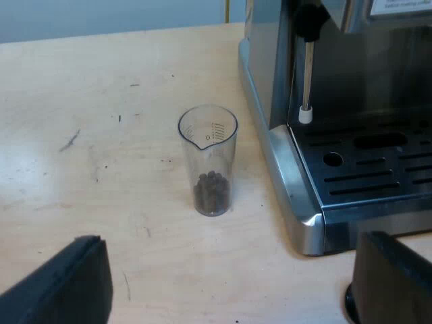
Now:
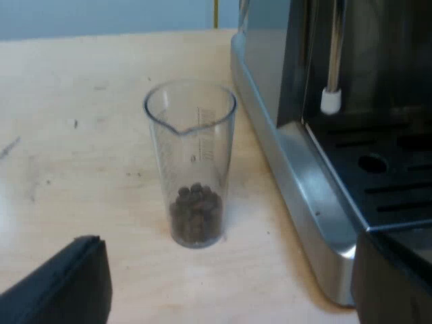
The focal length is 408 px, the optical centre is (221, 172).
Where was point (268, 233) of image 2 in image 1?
[262, 205]
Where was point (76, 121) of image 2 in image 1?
[120, 115]
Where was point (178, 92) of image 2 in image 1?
[199, 115]
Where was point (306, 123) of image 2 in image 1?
[290, 127]
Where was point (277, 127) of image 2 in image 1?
[269, 129]
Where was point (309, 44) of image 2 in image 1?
[290, 75]
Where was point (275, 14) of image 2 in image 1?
[267, 49]
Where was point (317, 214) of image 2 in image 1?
[291, 196]
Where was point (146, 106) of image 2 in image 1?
[179, 127]
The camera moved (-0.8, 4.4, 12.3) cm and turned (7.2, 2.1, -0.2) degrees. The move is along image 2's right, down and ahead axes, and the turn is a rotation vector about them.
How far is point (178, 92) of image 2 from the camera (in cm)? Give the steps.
In image 1: (199, 115)
Lens distortion: small
With the camera's turn undone = (199, 115) rotated by (-7.2, -2.1, 0.2) degrees = (184, 166)
Parallax in y = 166 − 92 = 74 px
Pixels from centre = 166 − 172 = -6 px
Depth = (focal length × move down − pixels from centre × move ahead) / parallax = (408 × 4.4 − (-6) × 12.3) / 74 = (1795.2 − (-73.8)) / 74 = 1869 / 74 = 25.3 cm
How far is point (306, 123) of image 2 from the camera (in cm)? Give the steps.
In image 1: (290, 127)
Lens distortion: small
With the camera's turn undone = (290, 127) rotated by (-7.2, -2.1, 0.2) degrees = (274, 179)
Parallax in y = 179 − 123 = 56 px
Pixels from centre = 179 − 172 = 7 px
Depth = (focal length × move down − pixels from centre × move ahead) / parallax = (408 × 4.4 − 7 × 12.3) / 56 = (1795.2 − 86.1) / 56 = 1709.1 / 56 = 30.5 cm
